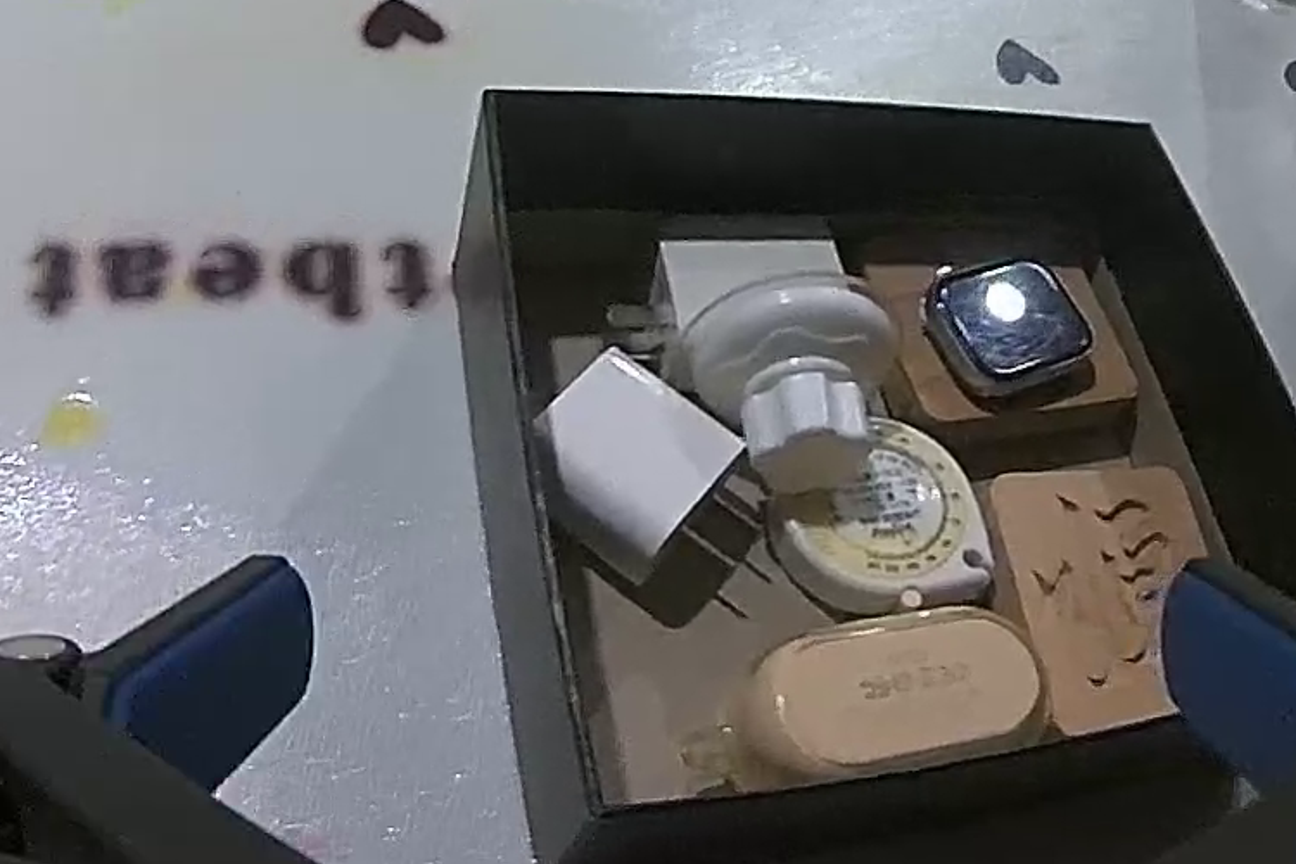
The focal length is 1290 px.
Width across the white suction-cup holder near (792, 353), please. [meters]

0.045 m

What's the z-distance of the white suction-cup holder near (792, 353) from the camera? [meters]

0.309 m

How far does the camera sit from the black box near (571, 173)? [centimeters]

33.2 cm

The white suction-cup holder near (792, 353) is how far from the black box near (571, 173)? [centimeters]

7.5 cm

